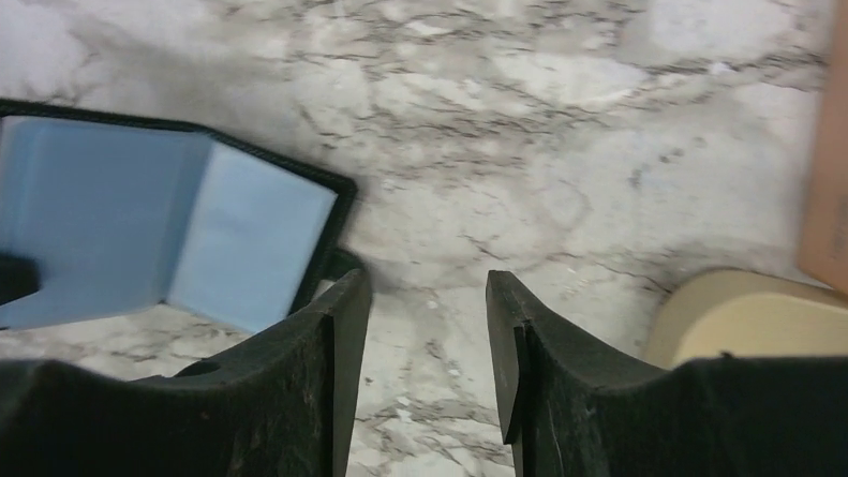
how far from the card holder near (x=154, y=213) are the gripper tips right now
145 millimeters
